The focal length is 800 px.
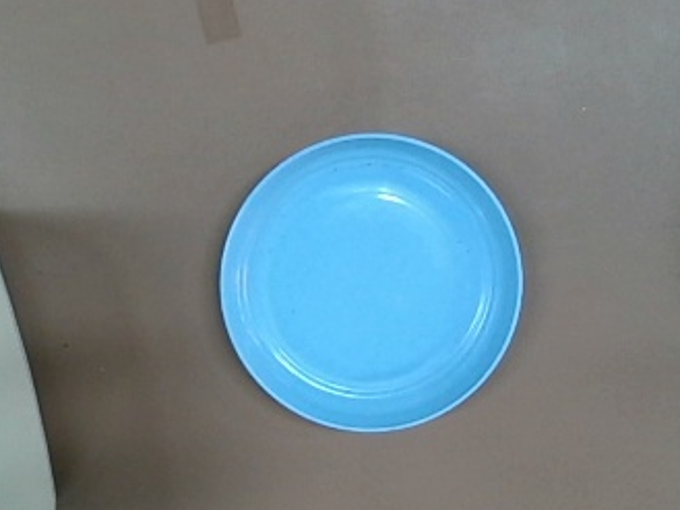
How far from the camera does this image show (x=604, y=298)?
55.9 centimetres

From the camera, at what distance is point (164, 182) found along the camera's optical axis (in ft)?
1.77

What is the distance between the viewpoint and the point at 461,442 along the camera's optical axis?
0.56 meters

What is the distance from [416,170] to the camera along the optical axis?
0.53 m

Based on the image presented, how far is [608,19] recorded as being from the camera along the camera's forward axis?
1.774 feet

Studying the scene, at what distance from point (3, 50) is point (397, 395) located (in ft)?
1.15

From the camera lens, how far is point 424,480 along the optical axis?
567 mm

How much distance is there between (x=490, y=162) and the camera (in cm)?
54.7

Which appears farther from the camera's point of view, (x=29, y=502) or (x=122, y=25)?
(x=122, y=25)

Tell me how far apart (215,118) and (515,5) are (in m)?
0.21

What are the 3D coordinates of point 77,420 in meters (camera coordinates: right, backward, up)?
(-0.185, -0.552, -0.117)

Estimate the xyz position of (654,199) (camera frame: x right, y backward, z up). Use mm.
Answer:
(213, -554, 37)

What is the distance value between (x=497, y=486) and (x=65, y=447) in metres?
0.31

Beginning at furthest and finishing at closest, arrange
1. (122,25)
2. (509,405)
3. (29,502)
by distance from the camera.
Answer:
(509,405) → (122,25) → (29,502)

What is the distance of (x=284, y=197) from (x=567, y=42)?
8.40 inches

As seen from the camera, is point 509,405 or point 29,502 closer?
point 29,502

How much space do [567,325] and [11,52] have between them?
1.372 feet

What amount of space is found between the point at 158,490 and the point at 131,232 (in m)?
0.18

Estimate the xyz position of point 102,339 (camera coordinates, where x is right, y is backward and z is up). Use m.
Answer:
(-0.165, -0.547, -0.059)

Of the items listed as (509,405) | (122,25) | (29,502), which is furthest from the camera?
(509,405)

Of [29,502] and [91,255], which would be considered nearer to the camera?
[29,502]

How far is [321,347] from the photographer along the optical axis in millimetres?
546

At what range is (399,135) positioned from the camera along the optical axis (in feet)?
1.78
